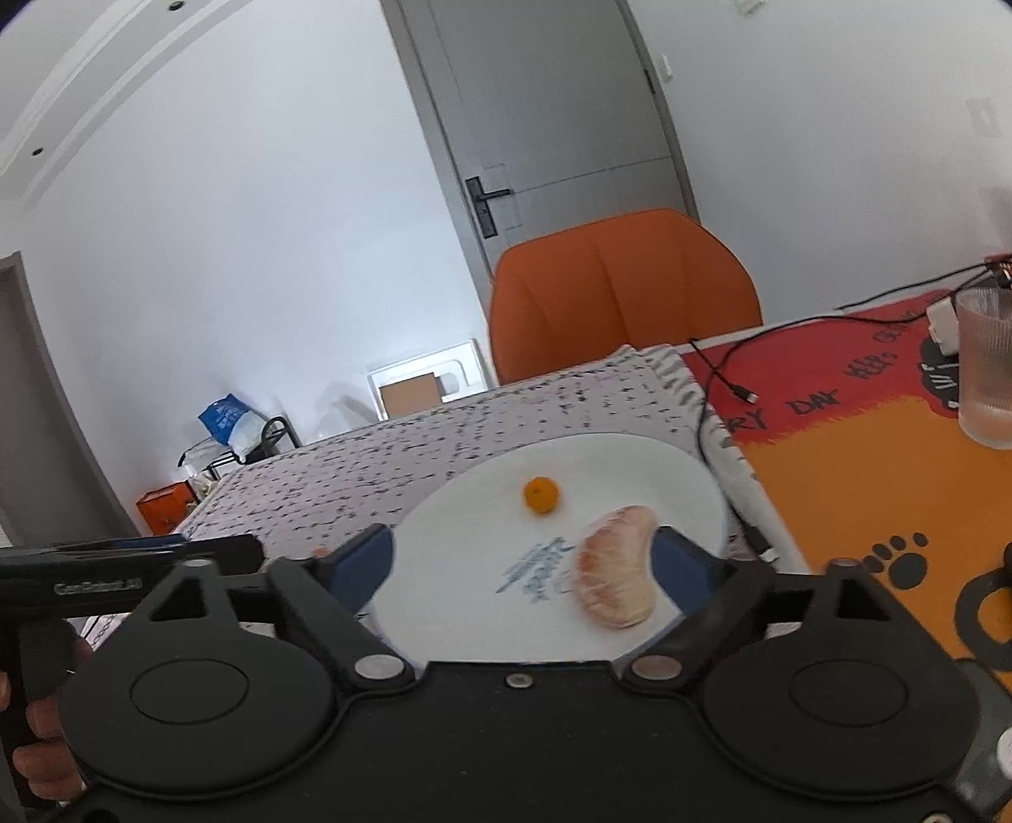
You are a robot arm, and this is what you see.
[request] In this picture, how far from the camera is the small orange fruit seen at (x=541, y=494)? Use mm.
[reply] It's about 313 millimeters away.
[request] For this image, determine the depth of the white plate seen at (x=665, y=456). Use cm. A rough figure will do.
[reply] Close to 29 centimeters.
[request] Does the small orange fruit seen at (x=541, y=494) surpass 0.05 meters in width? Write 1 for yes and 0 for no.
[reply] 0
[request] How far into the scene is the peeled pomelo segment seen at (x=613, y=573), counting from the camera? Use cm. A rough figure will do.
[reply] 23 centimeters or so.
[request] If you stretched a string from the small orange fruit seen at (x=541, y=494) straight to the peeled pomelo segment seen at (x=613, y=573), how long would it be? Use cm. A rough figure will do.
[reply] Just about 9 centimeters.
